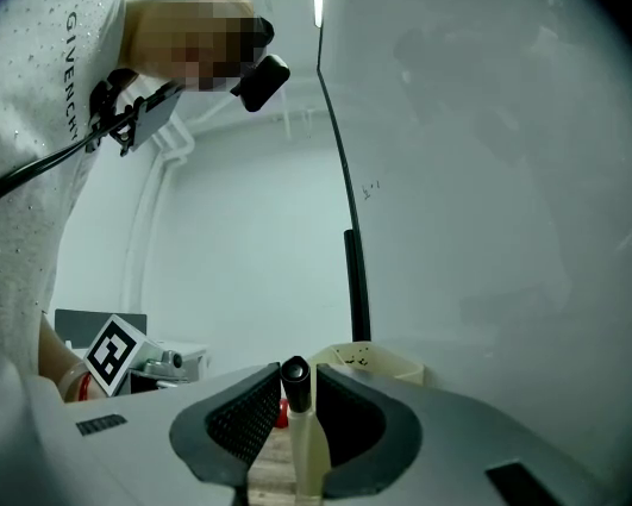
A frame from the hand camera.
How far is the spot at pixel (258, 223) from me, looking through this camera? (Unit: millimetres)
1732
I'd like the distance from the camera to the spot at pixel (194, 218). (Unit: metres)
1.713
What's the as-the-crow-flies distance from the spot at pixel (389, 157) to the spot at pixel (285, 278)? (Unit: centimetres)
150.7
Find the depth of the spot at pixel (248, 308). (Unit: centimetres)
150.1
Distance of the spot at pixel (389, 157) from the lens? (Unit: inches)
6.8
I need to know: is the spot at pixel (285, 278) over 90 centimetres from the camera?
yes
